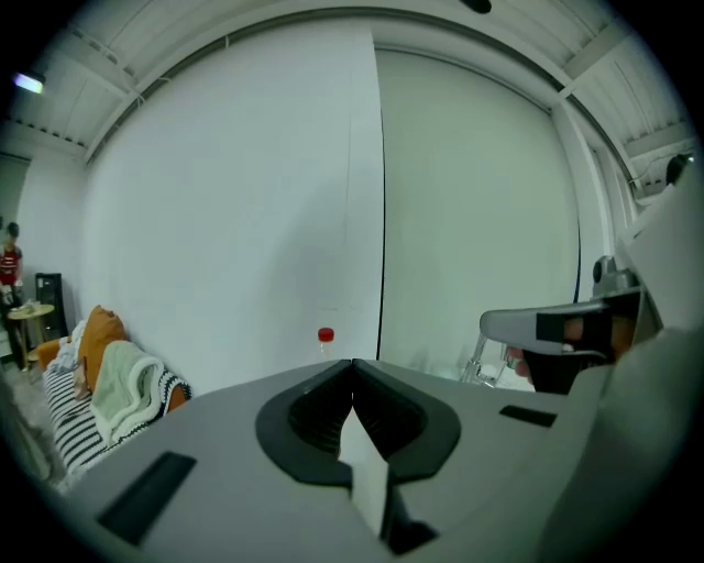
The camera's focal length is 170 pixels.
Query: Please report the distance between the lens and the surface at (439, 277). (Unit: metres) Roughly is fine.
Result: approx. 0.60 m
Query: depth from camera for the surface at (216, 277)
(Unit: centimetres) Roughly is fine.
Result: approx. 43 cm
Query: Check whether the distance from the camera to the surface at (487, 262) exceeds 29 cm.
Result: yep
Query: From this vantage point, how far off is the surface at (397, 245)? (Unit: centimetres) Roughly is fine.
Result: approx. 59 cm
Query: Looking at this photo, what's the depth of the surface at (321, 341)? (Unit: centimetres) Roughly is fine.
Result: approx. 32 cm
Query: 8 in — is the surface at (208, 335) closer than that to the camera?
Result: nope
